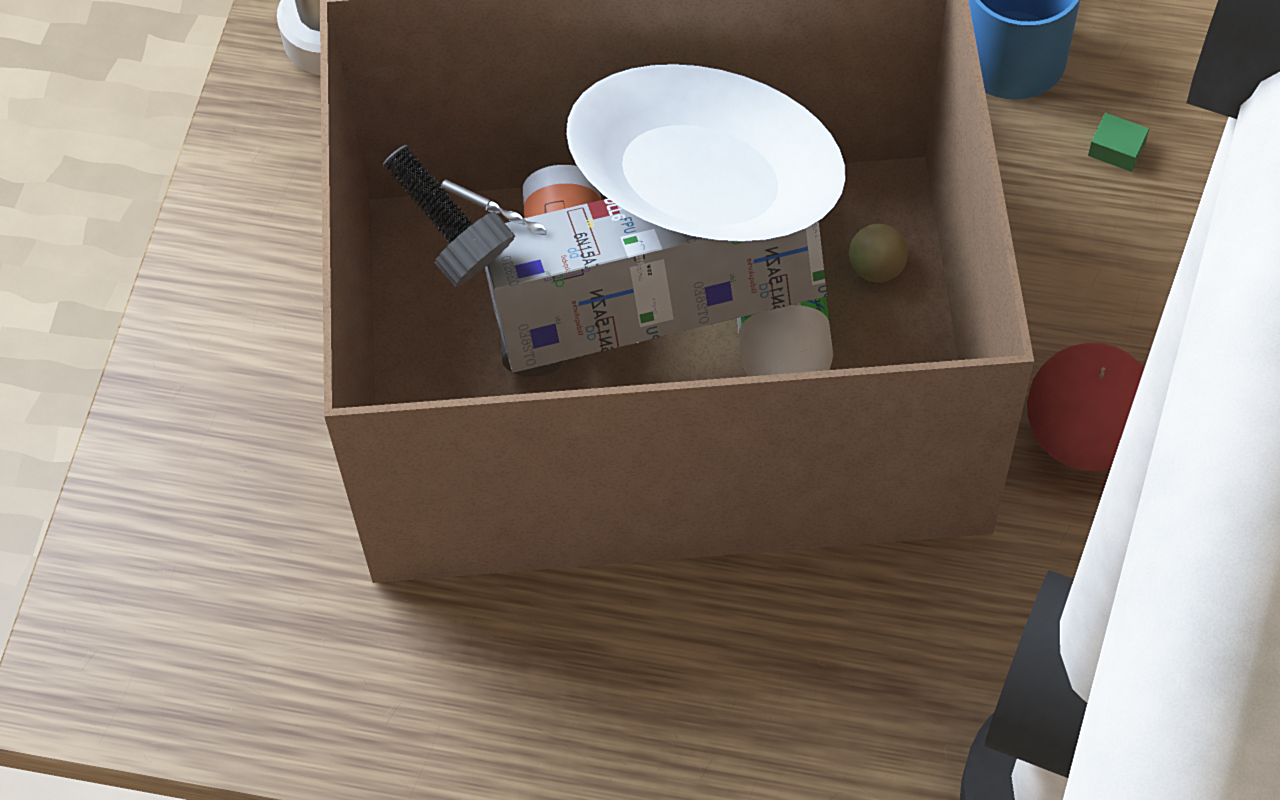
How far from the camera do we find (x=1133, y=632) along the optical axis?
32.66 inches

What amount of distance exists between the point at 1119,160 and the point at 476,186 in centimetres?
45.0

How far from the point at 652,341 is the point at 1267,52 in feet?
2.47

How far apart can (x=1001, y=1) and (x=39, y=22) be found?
4.218 ft

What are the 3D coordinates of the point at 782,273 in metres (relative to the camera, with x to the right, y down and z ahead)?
(0.089, -0.079, 1.470)

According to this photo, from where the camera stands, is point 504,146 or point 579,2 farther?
point 504,146

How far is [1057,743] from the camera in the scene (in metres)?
1.24

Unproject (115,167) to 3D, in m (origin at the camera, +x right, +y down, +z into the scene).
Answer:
(-0.555, -0.246, 2.501)

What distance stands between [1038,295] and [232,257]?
55.6cm

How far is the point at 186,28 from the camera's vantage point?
8.499ft

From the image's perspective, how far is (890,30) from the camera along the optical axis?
5.039ft

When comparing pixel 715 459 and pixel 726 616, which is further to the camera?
pixel 726 616

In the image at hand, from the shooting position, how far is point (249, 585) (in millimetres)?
1516

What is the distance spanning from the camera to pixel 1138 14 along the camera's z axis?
67.89 inches

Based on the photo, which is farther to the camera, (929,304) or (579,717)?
(929,304)

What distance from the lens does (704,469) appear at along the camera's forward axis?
1.41m

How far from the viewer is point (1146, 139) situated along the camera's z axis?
166.4 centimetres
